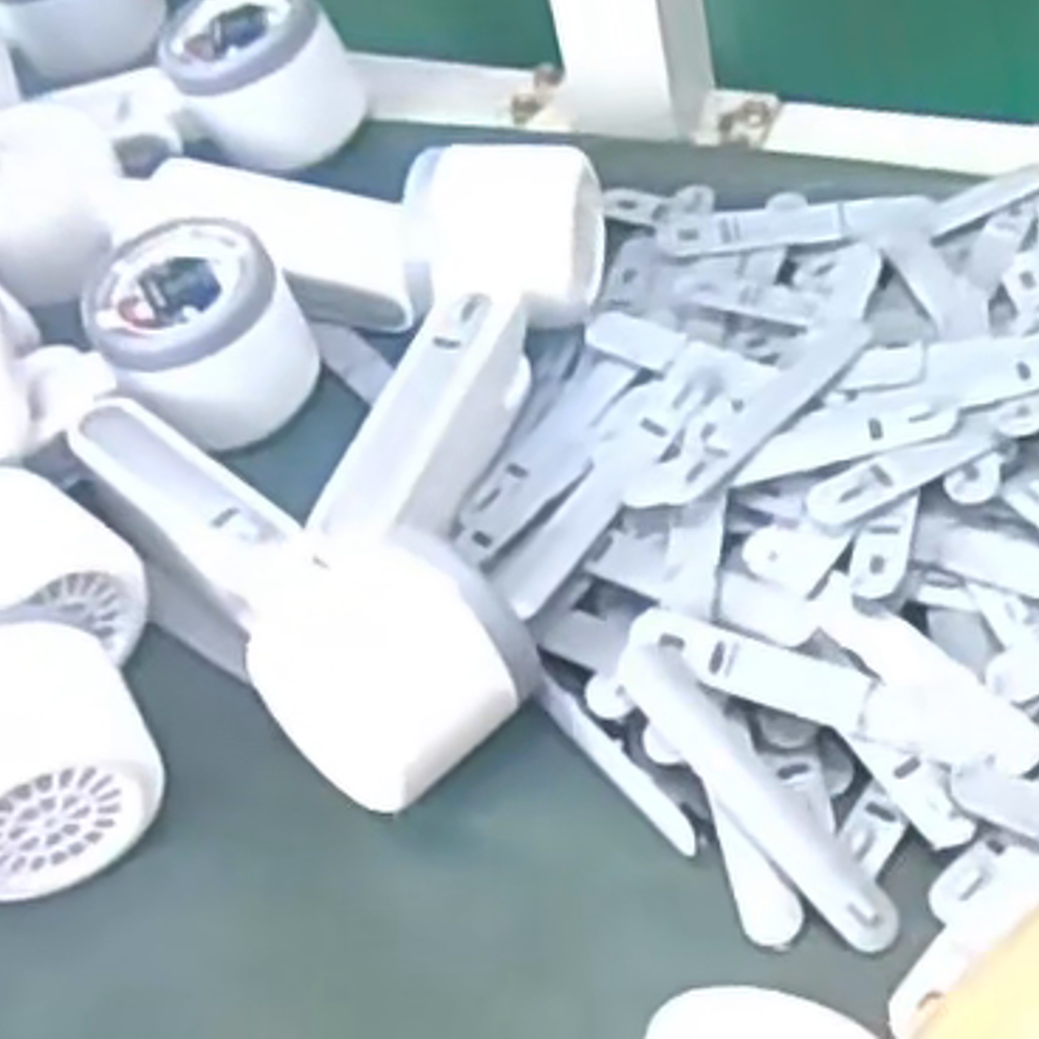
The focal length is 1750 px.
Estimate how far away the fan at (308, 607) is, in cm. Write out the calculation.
Opposite edges: (112, 397), (435, 785)
Physical size: about 13.8 cm
Size in the image = sqrt((435 - 112)^2 + (785 - 397)^2) = 505 px
Depth = focal length * physical size / size in the image = 1750 * 13.8 / 505 = 47.8 cm
